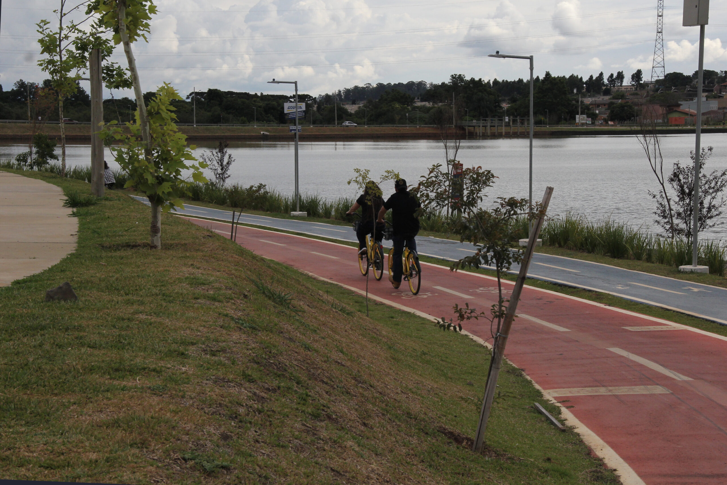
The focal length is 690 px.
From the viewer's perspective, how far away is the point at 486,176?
6035 millimetres

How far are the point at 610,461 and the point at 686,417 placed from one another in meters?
1.64

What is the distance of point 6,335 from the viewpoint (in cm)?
498

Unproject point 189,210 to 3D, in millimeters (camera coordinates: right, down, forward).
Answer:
(-7339, -1332, 29109)

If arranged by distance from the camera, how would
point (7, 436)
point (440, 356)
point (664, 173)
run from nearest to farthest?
point (7, 436) → point (440, 356) → point (664, 173)

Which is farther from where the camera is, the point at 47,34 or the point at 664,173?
the point at 664,173

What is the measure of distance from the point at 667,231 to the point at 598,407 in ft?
61.9

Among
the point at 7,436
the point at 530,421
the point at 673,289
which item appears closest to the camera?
the point at 7,436

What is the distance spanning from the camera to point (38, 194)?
17.5 meters

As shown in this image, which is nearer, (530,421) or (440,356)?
(530,421)

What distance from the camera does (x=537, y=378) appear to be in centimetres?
864

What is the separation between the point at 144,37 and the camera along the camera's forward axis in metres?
8.88

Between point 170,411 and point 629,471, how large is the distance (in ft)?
12.9

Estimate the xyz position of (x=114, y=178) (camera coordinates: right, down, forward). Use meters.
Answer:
(-12.53, -3.23, 34.72)

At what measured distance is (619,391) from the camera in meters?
7.98

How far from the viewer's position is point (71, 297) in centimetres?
598

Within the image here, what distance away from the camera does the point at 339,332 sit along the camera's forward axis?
25.3 feet

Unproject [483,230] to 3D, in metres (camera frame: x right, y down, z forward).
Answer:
(1.00, -0.10, 5.72)

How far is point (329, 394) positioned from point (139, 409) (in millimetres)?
1653

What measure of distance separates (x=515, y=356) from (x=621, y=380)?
1611 millimetres

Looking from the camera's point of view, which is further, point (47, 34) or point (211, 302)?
point (47, 34)

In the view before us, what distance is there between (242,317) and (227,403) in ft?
6.54

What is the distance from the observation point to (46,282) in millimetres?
6867
